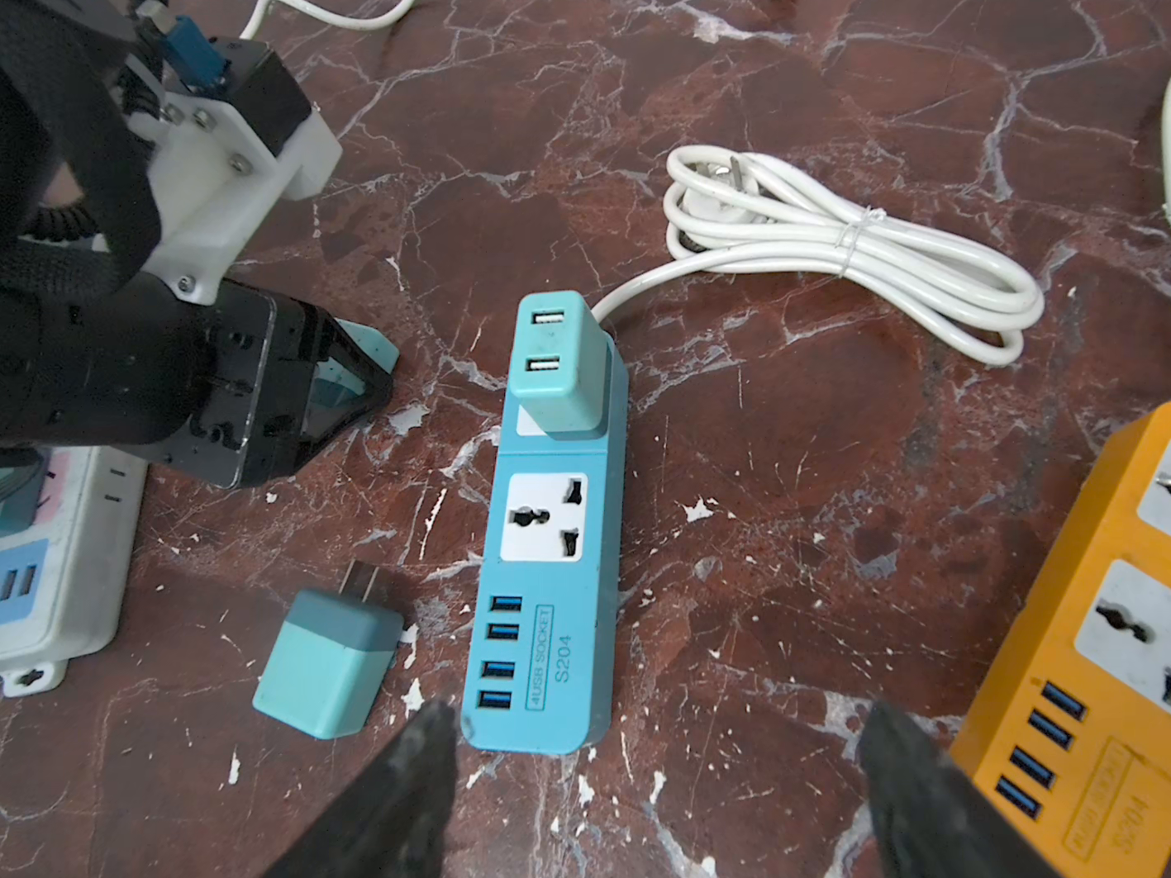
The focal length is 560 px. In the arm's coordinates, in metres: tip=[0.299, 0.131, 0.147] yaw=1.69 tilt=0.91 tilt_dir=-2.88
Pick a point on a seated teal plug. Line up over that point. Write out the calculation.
Seated teal plug: pixel (556, 364)
Where the gripper would land: (717, 707)
Offset right in the image: about -0.048 m
Offset up in the image: about 0.103 m
Image right, in the arm's axes = (cos(yaw), sin(yaw)) = (cos(1.69), sin(1.69)) = (-0.119, 0.993)
Image up, in the arm's axes = (-sin(yaw), cos(yaw)) = (-0.993, -0.119)
Move = offset right * image right + offset up * image up = -0.048 * (-0.119, 0.993) + 0.103 * (-0.993, -0.119) = (-0.097, -0.060) m
Goal = tip + move = (0.299, 0.131) + (-0.097, -0.060) = (0.202, 0.071) m
Distance to move = sqrt((-0.097)^2 + (-0.060)^2) = 0.114 m
Lined up before the move (within 0.02 m)? 0.114 >= 0.02, so no
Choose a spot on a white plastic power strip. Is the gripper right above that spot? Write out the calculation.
White plastic power strip: pixel (86, 561)
Where the gripper would land: (717, 707)
Offset right in the image: about -0.294 m
Offset up in the image: about 0.053 m
Image right, in the arm's axes = (cos(yaw), sin(yaw)) = (cos(1.69), sin(1.69)) = (-0.119, 0.993)
Image up, in the arm's axes = (-sin(yaw), cos(yaw)) = (-0.993, -0.119)
Move = offset right * image right + offset up * image up = -0.294 * (-0.119, 0.993) + 0.053 * (-0.993, -0.119) = (-0.018, -0.298) m
Goal = tip + move = (0.299, 0.131) + (-0.018, -0.298) = (0.281, -0.167) m
Distance to move = sqrt((-0.018)^2 + (-0.298)^2) = 0.299 m
Lined up (within 0.02 m)? 0.299 >= 0.02, so no
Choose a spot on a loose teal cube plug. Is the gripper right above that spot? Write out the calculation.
Loose teal cube plug: pixel (323, 669)
Where the gripper would land: (717, 707)
Offset right in the image: about -0.154 m
Offset up in the image: about 0.010 m
Image right, in the arm's axes = (cos(yaw), sin(yaw)) = (cos(1.69), sin(1.69)) = (-0.119, 0.993)
Image up, in the arm's axes = (-sin(yaw), cos(yaw)) = (-0.993, -0.119)
Move = offset right * image right + offset up * image up = -0.154 * (-0.119, 0.993) + 0.010 * (-0.993, -0.119) = (0.008, -0.154) m
Goal = tip + move = (0.299, 0.131) + (0.008, -0.154) = (0.307, -0.023) m
Distance to move = sqrt(0.008^2 + (-0.154)^2) = 0.154 m
Lined up (within 0.02 m)? 0.154 >= 0.02, so no
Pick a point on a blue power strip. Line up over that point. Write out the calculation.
Blue power strip: pixel (556, 576)
Where the gripper would land: (717, 707)
Offset right in the image: about -0.058 m
Offset up in the image: about 0.042 m
Image right, in the arm's axes = (cos(yaw), sin(yaw)) = (cos(1.69), sin(1.69)) = (-0.119, 0.993)
Image up, in the arm's axes = (-sin(yaw), cos(yaw)) = (-0.993, -0.119)
Move = offset right * image right + offset up * image up = -0.058 * (-0.119, 0.993) + 0.042 * (-0.993, -0.119) = (-0.035, -0.063) m
Goal = tip + move = (0.299, 0.131) + (-0.035, -0.063) = (0.264, 0.068) m
Distance to move = sqrt((-0.035)^2 + (-0.063)^2) = 0.072 m
Lined up before the move (within 0.02 m)? 0.072 >= 0.02, so no
